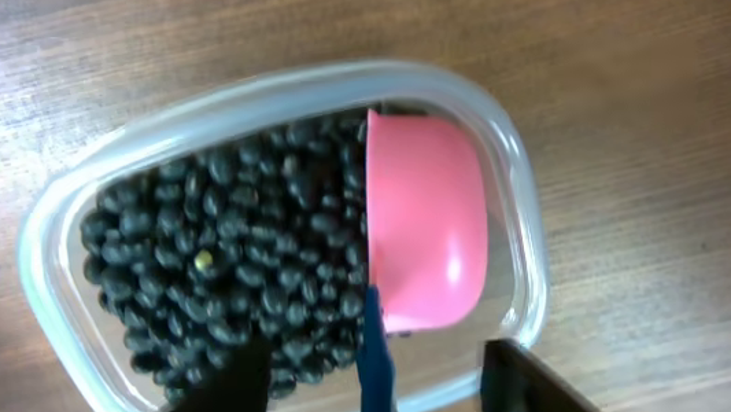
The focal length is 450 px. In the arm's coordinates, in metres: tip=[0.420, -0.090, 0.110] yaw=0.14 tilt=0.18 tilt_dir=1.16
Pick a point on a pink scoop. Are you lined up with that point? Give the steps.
Pink scoop: at (425, 194)
Going straight down, the gripper lands at: (370, 270)
Offset right in the image: about 0.017 m
Offset up in the image: about 0.023 m
Image right, in the arm's axes = (cos(yaw), sin(yaw)) = (cos(0.14), sin(0.14)) = (0.990, 0.140)
Image up, in the arm's axes = (-sin(yaw), cos(yaw)) = (-0.140, 0.990)
Move = offset right * image right + offset up * image up = 0.017 * (0.990, 0.140) + 0.023 * (-0.140, 0.990) = (0.014, 0.025) m
New position = tip + move = (0.420, -0.090) + (0.014, 0.025) = (0.434, -0.065) m
Distance to move = sqrt(0.014^2 + 0.025^2) = 0.029 m
Lined up (within 0.02 m)? 0.029 >= 0.02, so no
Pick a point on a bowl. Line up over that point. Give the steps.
Bowl: at (280, 98)
Going straight down, the gripper lands at: (370, 270)
Offset right in the image: about -0.024 m
Offset up in the image: about 0.051 m
Image right, in the arm's axes = (cos(yaw), sin(yaw)) = (cos(0.14), sin(0.14)) = (0.990, 0.140)
Image up, in the arm's axes = (-sin(yaw), cos(yaw)) = (-0.140, 0.990)
Move = offset right * image right + offset up * image up = -0.024 * (0.990, 0.140) + 0.051 * (-0.140, 0.990) = (-0.031, 0.047) m
New position = tip + move = (0.420, -0.090) + (-0.031, 0.047) = (0.389, -0.043) m
Distance to move = sqrt((-0.031)^2 + 0.047^2) = 0.056 m
Lined up already (within 0.02 m)? 0.056 >= 0.02, so no
